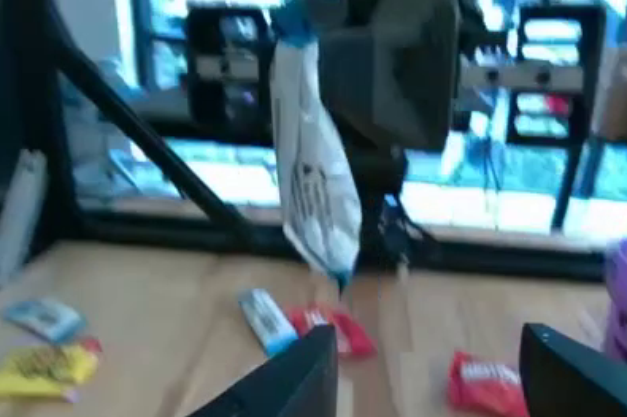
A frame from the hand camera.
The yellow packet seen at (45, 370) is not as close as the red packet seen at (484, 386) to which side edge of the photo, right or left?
right
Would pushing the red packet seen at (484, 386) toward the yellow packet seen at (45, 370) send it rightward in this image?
no
